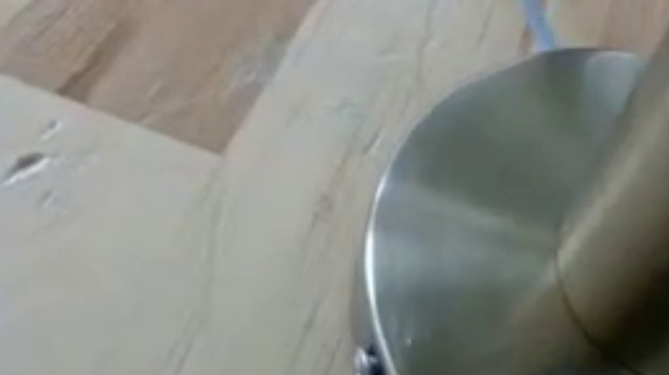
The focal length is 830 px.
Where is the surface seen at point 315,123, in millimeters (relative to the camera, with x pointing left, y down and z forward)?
(3, -11, 156)

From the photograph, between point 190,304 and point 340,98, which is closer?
point 190,304

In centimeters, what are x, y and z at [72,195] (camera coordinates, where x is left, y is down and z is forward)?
(4.0, 0.2, 14.2)

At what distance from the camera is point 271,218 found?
143mm

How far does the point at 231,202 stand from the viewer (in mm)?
144

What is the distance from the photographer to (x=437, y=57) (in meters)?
0.170

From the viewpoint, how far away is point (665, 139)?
92 millimetres

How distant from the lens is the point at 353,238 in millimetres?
142

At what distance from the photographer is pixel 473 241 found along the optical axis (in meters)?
0.124

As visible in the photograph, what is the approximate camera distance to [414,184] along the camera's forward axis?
0.130 m

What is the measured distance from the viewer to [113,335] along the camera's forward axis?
0.128m

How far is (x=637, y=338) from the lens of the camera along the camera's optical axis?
0.108 meters

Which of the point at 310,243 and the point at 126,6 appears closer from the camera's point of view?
the point at 310,243

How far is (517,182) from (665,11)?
0.086 metres

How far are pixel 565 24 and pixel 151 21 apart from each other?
0.276 ft

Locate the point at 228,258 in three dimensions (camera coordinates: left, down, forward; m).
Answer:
(0.016, 0.012, 0.138)

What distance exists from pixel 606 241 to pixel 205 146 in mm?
73

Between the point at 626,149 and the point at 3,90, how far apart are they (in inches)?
4.11

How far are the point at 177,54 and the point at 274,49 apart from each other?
0.057 ft
